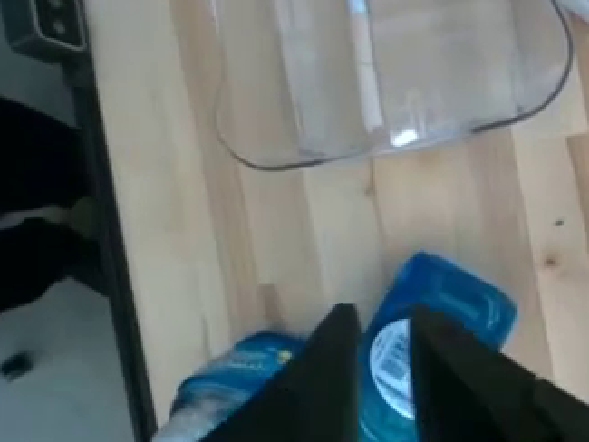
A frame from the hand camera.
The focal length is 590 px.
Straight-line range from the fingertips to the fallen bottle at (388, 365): 24.3 cm.
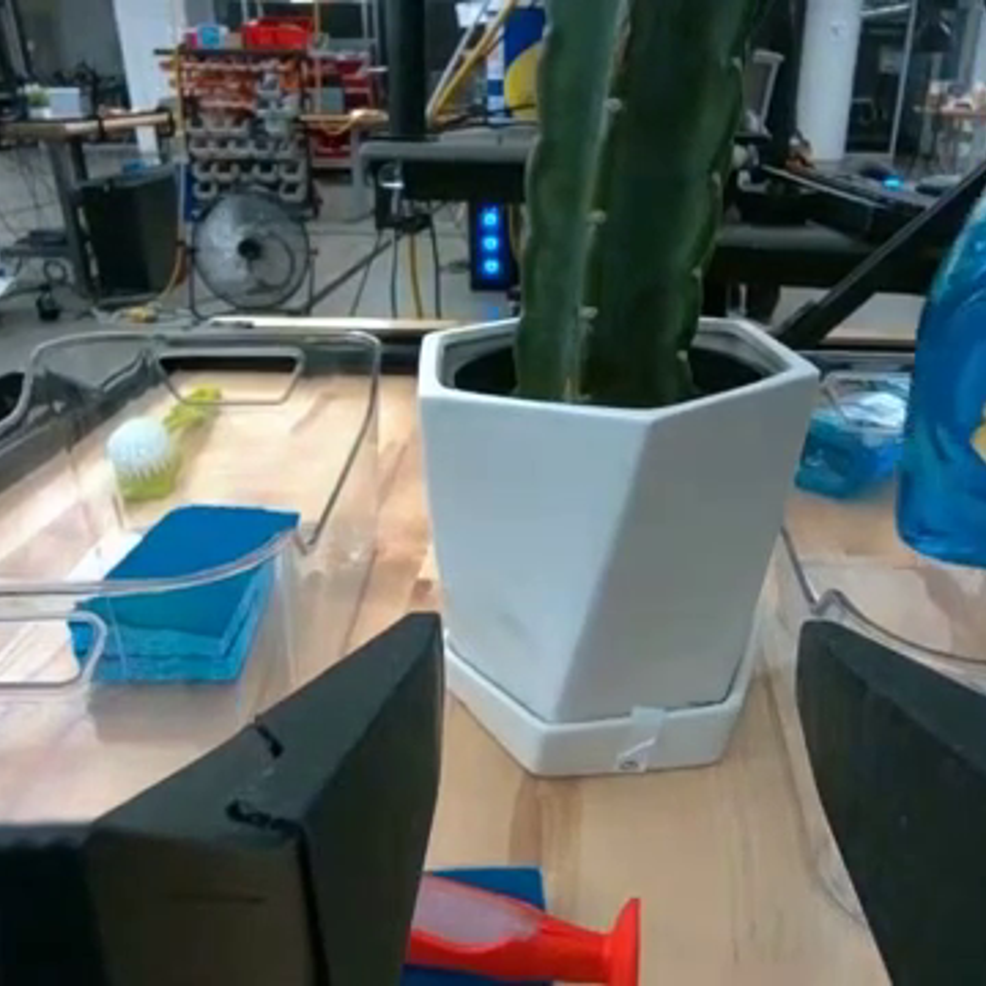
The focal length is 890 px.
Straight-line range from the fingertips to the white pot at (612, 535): 16.8 cm.
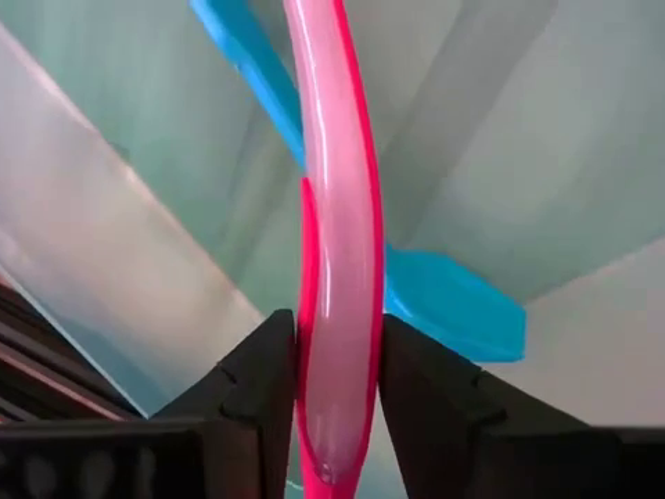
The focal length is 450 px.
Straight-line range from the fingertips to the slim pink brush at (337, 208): 3.3 cm.
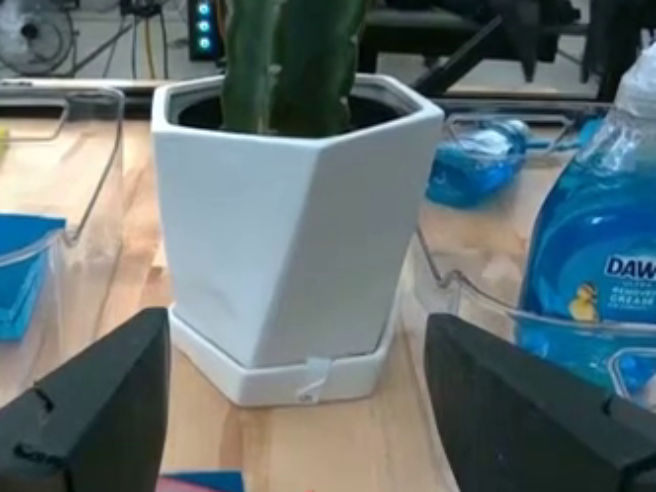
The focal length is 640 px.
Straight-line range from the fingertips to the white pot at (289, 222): 16.5 cm.
